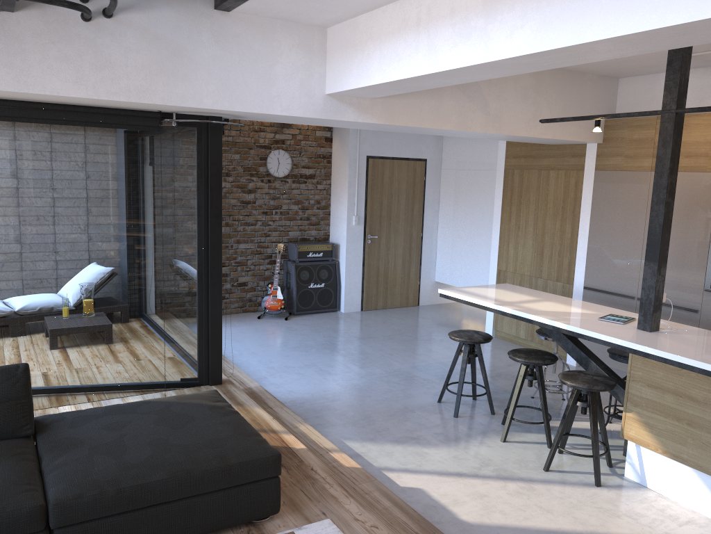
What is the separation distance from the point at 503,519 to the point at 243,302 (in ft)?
17.6

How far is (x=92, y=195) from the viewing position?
4.42 meters

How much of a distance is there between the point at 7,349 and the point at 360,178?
16.2 feet

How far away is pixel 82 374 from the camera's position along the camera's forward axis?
4.61 metres

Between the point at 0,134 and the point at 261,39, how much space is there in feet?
6.27

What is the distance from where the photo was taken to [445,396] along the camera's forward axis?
17.5 ft

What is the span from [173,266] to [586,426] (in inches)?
134

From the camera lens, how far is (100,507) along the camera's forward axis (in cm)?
253

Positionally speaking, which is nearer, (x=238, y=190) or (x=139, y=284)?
(x=139, y=284)

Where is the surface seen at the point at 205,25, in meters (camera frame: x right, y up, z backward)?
(-0.94, 1.58, -3.88)

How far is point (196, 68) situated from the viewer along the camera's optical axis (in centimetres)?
389

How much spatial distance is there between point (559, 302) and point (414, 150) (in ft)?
13.9

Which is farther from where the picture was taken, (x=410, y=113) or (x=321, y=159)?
(x=321, y=159)

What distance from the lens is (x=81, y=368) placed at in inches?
181

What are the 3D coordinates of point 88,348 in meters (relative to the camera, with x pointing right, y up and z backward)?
(-1.99, -0.53, -4.59)

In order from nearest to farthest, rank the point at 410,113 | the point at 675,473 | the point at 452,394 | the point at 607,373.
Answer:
1. the point at 675,473
2. the point at 607,373
3. the point at 410,113
4. the point at 452,394

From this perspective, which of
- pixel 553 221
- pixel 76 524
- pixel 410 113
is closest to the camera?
pixel 76 524

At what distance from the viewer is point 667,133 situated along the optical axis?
3896 millimetres

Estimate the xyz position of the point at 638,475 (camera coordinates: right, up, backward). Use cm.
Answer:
(179, -126, -390)

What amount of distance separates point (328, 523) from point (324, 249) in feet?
18.3

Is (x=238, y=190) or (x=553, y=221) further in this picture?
(x=238, y=190)

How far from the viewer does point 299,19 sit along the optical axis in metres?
4.07

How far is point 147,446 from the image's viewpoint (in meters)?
2.89
